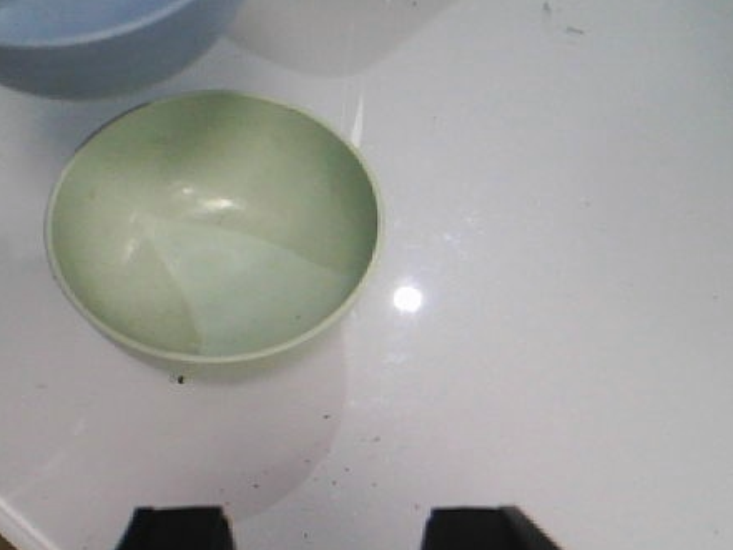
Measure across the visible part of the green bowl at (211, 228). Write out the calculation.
True size ≈ 12.8 cm
Edge pixels: (47, 226), (378, 226)
Apparent size = 378 - 47 = 331 px
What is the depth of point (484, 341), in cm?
37.2
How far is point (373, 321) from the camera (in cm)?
37.4
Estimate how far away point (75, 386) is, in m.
0.353
